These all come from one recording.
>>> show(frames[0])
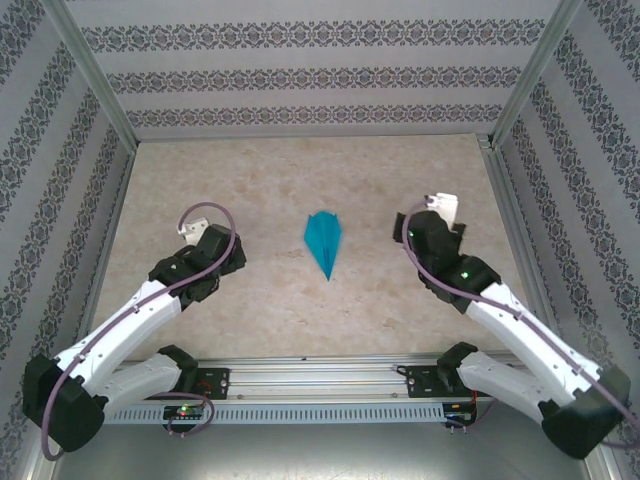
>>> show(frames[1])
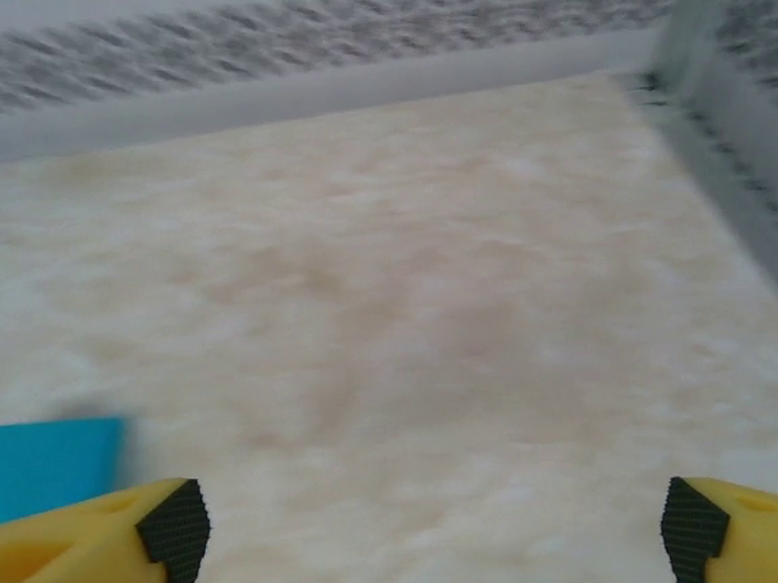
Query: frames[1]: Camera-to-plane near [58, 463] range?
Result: approx. 30.4cm
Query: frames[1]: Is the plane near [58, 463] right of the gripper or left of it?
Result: left
